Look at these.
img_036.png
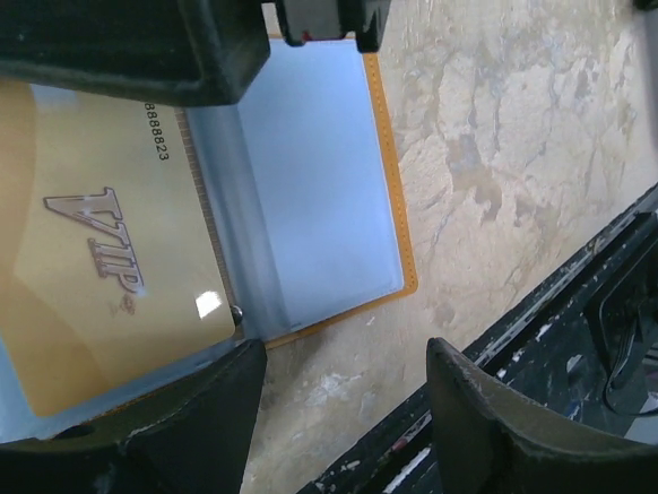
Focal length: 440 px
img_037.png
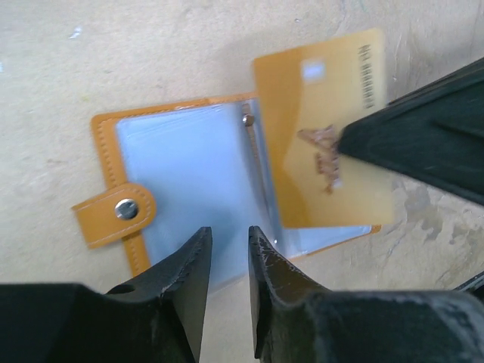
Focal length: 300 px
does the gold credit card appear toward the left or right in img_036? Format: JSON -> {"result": "left"}
